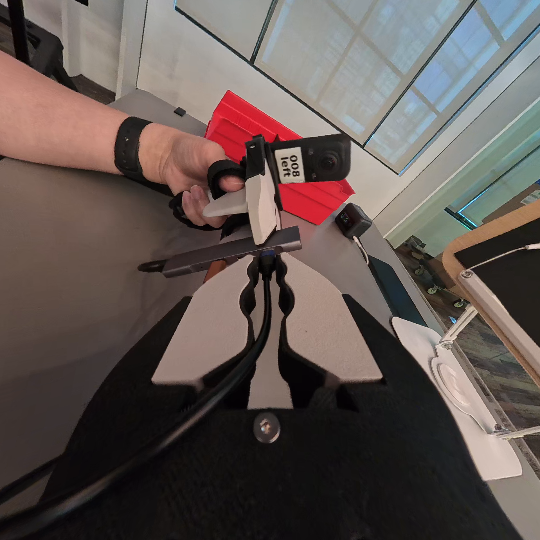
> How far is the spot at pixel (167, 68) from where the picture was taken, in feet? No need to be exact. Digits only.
7
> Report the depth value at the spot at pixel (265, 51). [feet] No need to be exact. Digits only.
7
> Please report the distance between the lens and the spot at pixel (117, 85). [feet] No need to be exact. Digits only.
6
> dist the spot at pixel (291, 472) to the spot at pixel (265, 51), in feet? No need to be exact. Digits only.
10
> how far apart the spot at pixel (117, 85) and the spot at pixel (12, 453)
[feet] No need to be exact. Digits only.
9
